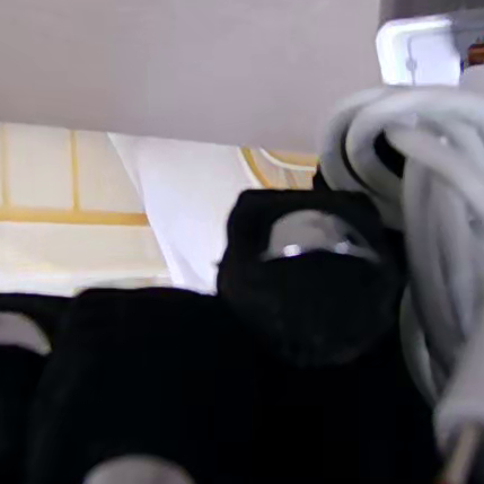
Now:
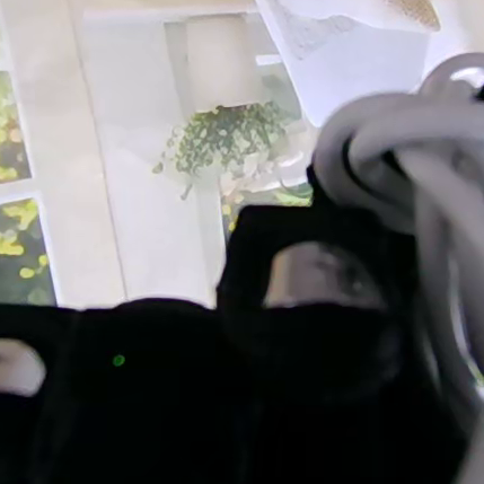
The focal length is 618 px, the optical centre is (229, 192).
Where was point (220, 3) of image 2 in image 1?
[133, 268]
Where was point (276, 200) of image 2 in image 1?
hidden
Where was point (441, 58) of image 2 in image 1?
hidden
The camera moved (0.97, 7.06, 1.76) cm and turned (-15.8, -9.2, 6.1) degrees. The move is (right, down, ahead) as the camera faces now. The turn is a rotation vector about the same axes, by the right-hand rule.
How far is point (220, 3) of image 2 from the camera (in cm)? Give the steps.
In image 1: (133, 268)
Lens distortion: small
Without the rotation = (133, 268) rotated by (15.8, 9.2, -6.1) degrees = (233, 101)
Shift in y = 101 − 3 = 98 px
Pixels from centre = 101 − 192 = -91 px
Depth = (focal length × move down − pixels from centre × move ahead) / shift = (618 × 7.06 − (-91) × 1.76) / 98 = (4363.08 − (-160.16)) / 98 = 4523.24 / 98 = 46.2 cm
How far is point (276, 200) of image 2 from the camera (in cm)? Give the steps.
In image 1: hidden, so can't triangulate
Estimated depth ≈ 49.4 cm
